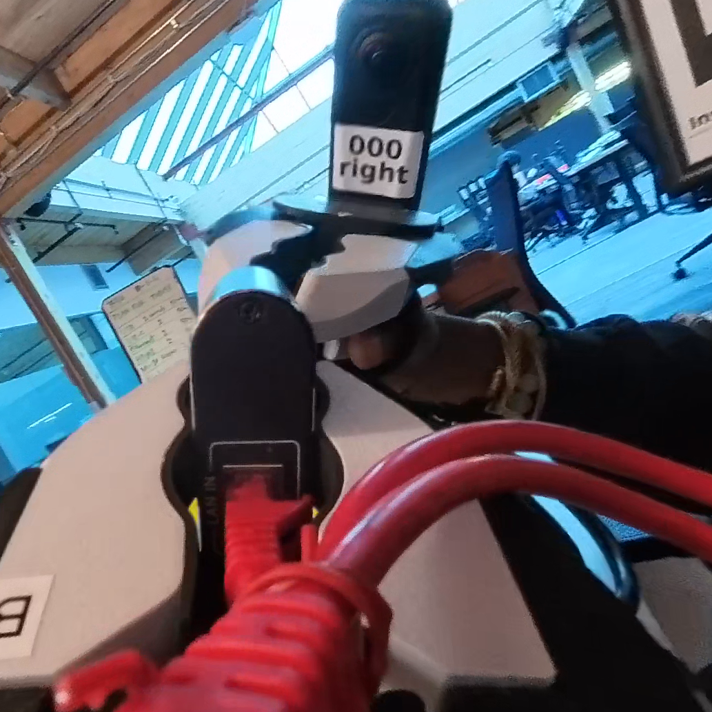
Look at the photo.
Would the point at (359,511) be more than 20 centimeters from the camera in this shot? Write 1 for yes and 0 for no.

0

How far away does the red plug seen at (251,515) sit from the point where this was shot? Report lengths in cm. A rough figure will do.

Looks like 9 centimeters.

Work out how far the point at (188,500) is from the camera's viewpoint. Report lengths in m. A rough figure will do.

The point at (188,500) sits about 0.10 meters away.

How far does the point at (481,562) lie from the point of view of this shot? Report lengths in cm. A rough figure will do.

Around 8 centimeters.

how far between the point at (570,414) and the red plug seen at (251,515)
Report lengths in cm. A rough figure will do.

About 25 centimeters.

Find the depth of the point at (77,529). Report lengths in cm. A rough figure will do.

The depth is 7 centimeters.

